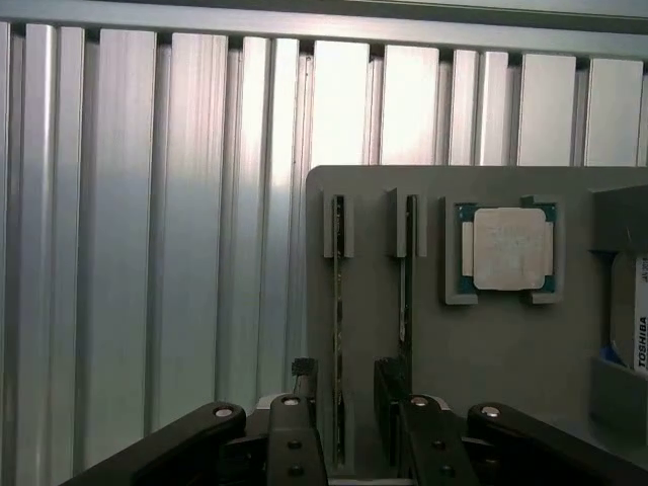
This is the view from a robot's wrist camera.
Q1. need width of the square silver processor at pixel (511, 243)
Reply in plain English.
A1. The square silver processor at pixel (511, 243) measures 4.7 cm across.

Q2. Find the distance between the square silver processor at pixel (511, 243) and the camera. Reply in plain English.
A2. Along the camera's viewing axis, the square silver processor at pixel (511, 243) is 20.7 cm out.

